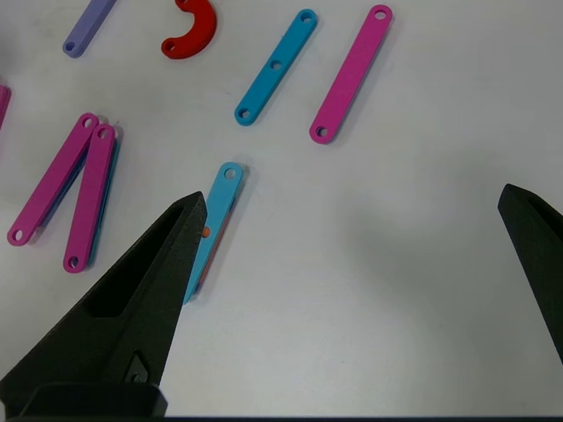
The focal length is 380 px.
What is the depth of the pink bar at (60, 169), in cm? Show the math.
Actual span ≈ 12.9 cm
Edge pixels: (13, 245), (94, 115)
Span in the image = √((94 − 13)² + (245 − 115)²) = 153 px
Distance from the camera = focal length × actual span / span in the image = 380 × 12.9 / 153 = 32.0 cm
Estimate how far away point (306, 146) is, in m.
0.313
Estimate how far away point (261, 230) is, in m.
0.303
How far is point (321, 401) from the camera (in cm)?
27.0
